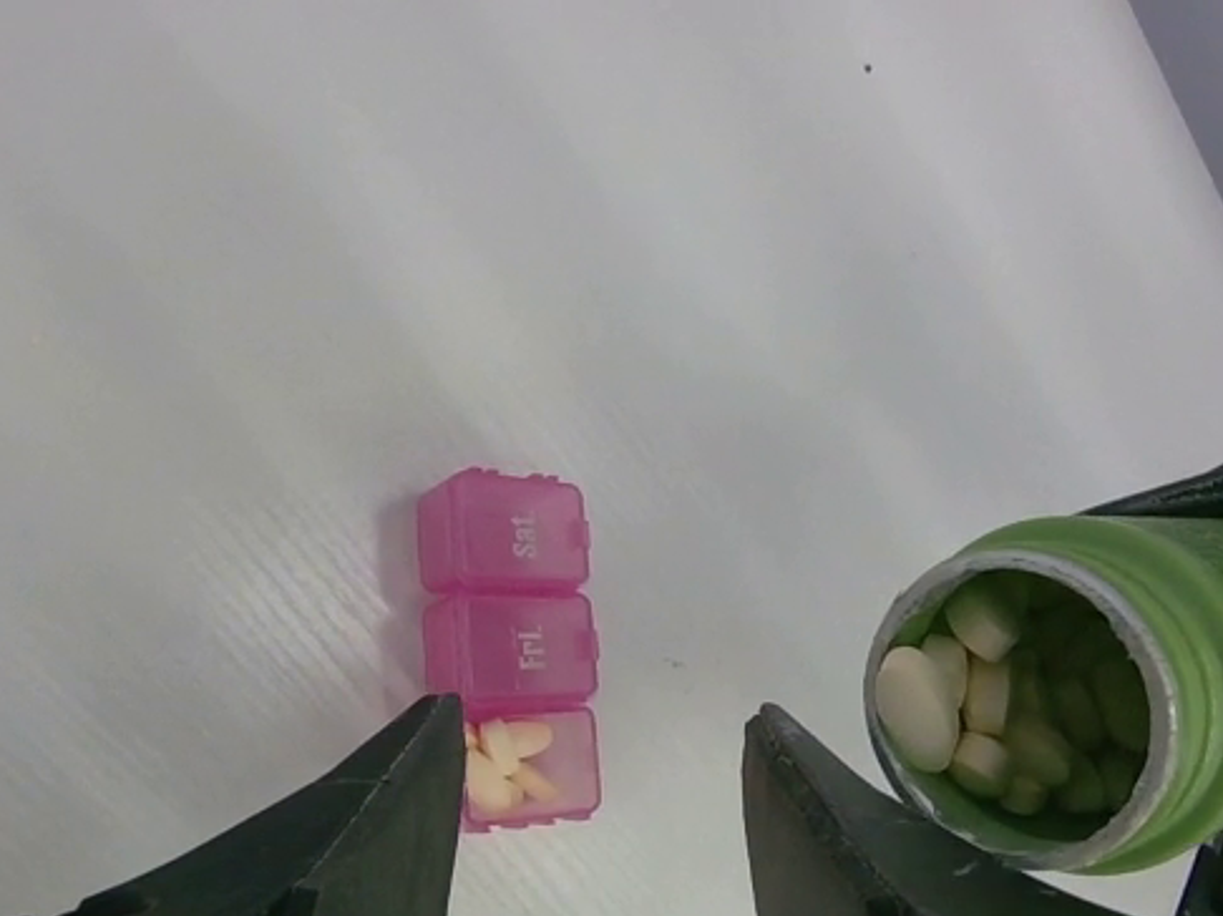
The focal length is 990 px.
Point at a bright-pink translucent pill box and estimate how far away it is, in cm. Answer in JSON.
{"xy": [497, 532], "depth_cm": 23.7}
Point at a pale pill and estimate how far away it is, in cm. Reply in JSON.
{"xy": [917, 713], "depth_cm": 13.5}
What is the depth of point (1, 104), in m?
0.209
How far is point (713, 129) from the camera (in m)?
0.334
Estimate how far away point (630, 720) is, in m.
0.280
